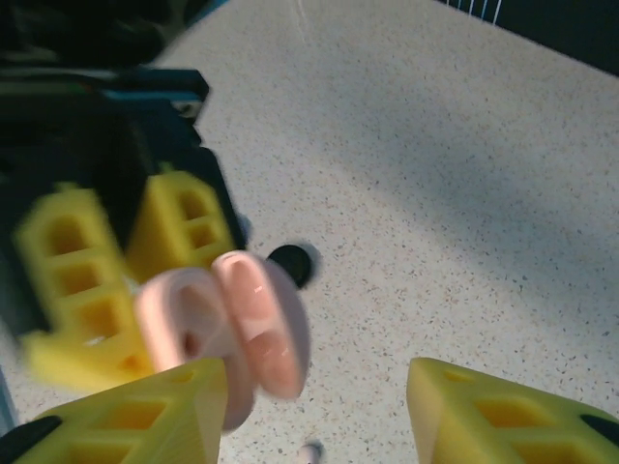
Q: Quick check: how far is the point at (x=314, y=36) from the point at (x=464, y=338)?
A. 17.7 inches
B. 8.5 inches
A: A
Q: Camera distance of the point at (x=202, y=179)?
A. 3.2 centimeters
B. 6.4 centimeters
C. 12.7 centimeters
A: C
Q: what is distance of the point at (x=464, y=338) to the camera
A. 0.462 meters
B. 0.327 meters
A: B
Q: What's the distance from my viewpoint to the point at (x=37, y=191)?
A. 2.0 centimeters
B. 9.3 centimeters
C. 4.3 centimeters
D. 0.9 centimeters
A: B
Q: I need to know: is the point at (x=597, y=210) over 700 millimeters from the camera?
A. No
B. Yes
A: A
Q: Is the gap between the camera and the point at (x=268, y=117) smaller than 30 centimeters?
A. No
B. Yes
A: A
